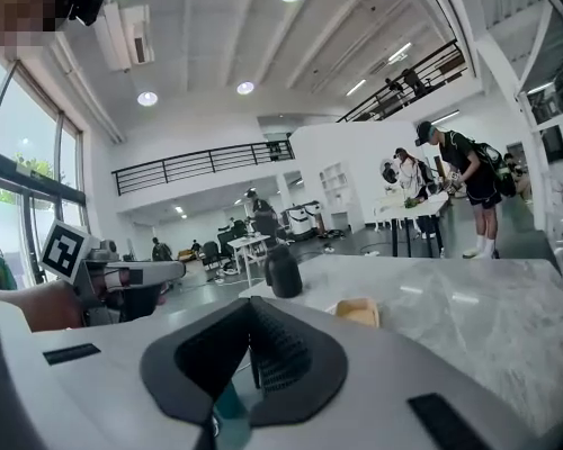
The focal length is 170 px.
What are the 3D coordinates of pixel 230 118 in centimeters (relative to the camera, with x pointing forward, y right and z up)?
(500.7, -166.3, 367.3)

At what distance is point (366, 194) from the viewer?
13.578 ft

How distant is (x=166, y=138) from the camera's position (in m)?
4.017

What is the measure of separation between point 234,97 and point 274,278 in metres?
6.692

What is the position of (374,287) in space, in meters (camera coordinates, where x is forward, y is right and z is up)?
(0.596, 0.349, -0.232)

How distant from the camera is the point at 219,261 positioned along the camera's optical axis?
453.8 centimetres

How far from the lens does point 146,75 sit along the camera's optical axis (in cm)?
272.5

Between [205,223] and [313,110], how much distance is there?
7.614m

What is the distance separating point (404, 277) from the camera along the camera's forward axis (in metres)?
0.583

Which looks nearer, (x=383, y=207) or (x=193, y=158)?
(x=383, y=207)

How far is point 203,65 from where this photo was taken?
349.7 cm

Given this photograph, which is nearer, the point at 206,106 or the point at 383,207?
the point at 383,207

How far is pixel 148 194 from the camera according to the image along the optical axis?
3721 millimetres

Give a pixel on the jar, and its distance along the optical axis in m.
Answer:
[284, 270], 0.666 m

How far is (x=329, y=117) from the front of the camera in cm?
741.9

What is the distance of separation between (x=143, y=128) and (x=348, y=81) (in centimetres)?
847.1

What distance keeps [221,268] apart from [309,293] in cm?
369.5

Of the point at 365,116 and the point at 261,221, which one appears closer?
the point at 261,221
